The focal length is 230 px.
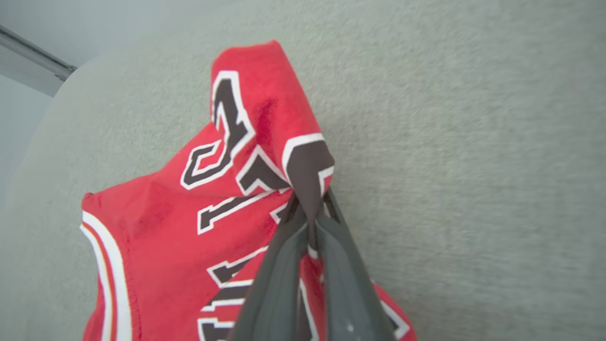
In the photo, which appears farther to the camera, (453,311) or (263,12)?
(263,12)

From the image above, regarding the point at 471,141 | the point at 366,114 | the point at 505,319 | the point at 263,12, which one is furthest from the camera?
the point at 263,12

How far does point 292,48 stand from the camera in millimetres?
212

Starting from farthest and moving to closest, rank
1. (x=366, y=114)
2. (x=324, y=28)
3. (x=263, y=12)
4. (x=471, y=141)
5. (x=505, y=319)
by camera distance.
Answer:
(x=263, y=12)
(x=324, y=28)
(x=366, y=114)
(x=471, y=141)
(x=505, y=319)

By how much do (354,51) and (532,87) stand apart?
0.386ft

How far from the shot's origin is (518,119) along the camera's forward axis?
0.129m

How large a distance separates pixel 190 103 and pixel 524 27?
273mm

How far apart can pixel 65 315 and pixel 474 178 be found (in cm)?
34.8

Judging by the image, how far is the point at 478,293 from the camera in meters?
0.110

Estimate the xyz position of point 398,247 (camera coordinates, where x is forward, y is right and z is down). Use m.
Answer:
(0.127, 0.052, 0.041)

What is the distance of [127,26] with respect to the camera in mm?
664

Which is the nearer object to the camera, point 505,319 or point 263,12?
point 505,319

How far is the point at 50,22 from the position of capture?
664 mm

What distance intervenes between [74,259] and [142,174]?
11.1 centimetres

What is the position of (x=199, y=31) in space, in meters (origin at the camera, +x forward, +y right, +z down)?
(0.281, -0.127, -0.171)

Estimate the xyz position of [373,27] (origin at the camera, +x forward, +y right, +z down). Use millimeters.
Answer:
(191, 58, -119)

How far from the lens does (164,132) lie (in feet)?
0.753

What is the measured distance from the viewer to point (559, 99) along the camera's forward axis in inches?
4.93

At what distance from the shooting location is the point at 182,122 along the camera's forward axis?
0.225 meters

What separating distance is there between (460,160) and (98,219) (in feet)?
0.887

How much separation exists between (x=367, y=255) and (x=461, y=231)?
5.0 cm

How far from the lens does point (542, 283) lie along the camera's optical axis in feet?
0.337

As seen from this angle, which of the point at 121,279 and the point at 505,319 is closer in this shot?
the point at 505,319
